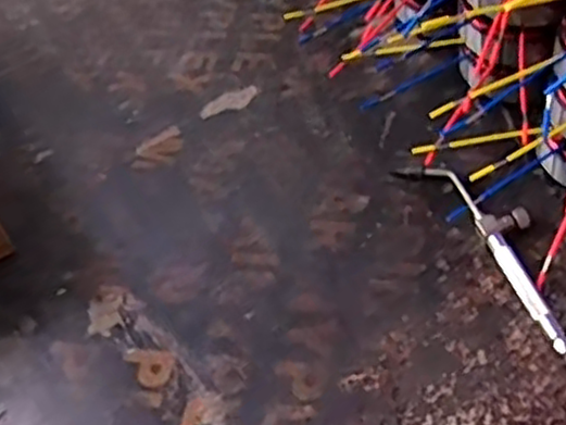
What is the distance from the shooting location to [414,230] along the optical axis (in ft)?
1.663

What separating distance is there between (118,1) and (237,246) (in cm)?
30.4

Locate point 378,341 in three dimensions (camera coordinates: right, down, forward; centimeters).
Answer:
(5.7, 7.7, 45.9)

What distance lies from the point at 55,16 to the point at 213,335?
364mm

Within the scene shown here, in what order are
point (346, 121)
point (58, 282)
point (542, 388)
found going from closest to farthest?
point (542, 388)
point (58, 282)
point (346, 121)

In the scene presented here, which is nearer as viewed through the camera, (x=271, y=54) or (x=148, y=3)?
(x=271, y=54)

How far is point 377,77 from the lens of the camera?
60.0 cm

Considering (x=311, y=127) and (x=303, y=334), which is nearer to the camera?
(x=303, y=334)

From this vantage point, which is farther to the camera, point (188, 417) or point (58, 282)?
point (58, 282)

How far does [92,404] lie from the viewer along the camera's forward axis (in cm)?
46.7

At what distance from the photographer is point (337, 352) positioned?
1.504 feet

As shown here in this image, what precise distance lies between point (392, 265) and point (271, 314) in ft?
0.270

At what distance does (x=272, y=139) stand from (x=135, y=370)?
193 millimetres

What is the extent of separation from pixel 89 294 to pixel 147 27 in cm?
26.7

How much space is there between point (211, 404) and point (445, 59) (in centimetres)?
31.0

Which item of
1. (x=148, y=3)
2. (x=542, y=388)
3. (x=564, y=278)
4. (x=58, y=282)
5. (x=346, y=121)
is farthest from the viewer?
(x=148, y=3)

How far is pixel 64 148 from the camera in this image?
1.967 ft

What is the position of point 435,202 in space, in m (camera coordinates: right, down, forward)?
(0.102, -0.007, 0.517)

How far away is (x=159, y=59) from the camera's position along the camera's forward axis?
652 mm

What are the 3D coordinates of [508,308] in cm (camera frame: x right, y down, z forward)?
(13.5, 5.8, 45.5)

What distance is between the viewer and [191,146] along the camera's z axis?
58.3 cm

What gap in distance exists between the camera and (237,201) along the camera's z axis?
0.540 meters

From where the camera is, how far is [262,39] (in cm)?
65.3
